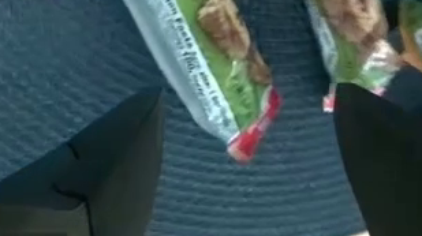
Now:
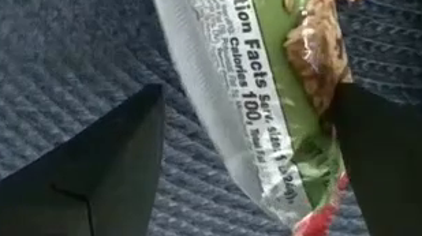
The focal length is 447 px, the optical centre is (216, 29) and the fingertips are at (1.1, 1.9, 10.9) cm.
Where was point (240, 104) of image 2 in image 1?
[183, 61]
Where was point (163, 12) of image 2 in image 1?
[132, 10]
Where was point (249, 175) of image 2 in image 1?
[196, 110]
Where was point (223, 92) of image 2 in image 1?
[173, 54]
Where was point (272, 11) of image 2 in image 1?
out of view
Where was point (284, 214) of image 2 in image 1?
[223, 134]
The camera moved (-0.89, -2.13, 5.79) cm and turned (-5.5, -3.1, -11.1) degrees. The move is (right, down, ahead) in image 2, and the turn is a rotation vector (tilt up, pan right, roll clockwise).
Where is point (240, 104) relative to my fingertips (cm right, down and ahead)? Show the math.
Same point in image 1: (183, 61)
Lens distortion: small
With the camera's turn undone = (183, 61) rotated by (5.5, 3.1, 11.1) degrees = (206, 14)
Shift in y = 14 - 104 = -90 px
Pixels from centre = 14 - 29 = -15 px
Depth = (focal length * move down - pixels from centre * move ahead) / shift = (447 * (-2.13) - (-15) * 5.79) / (-90) = (-952.11 - (-86.85)) / (-90) = -865.26 / (-90) = 9.6 cm
Right of the camera = (x - centre x) * depth / focal length = (240 - 216) * 9.6 / 447 = 0.5 cm
Down from the camera = (y - centre y) * depth / focal length = (104 - 29) * 9.6 / 447 = 1.6 cm
Offset = (right, down, depth) - fingertips = (0.5, 1.6, 9.6) - (1.1, 1.9, 10.9) = (-0.6, -0.3, -1.3) cm
Between the fingers? yes
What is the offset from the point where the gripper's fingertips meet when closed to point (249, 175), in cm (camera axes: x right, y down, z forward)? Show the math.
Same point in image 1: (196, 110)
Lens distortion: small
With the camera's turn undone = (196, 110) rotated by (5.5, 3.1, 11.1) degrees = (209, 64)
Shift in y = 64 - 175 = -111 px
Pixels from centre = 64 - 29 = 35 px
Depth = (focal length * move down - pixels from centre * move ahead) / shift = (447 * (-2.13) - 35 * 5.79) / (-111) = (-952.11 - 202.65) / (-111) = -1154.76 / (-111) = 10.4 cm
Right of the camera = (x - centre x) * depth / focal length = (249 - 216) * 10.4 / 447 = 0.8 cm
Down from the camera = (y - centre y) * depth / focal length = (175 - 29) * 10.4 / 447 = 3.4 cm
Offset = (right, down, depth) - fingertips = (0.8, 3.4, 10.4) - (1.1, 1.9, 10.9) = (-0.3, 1.5, -0.5) cm
Between the fingers? maybe
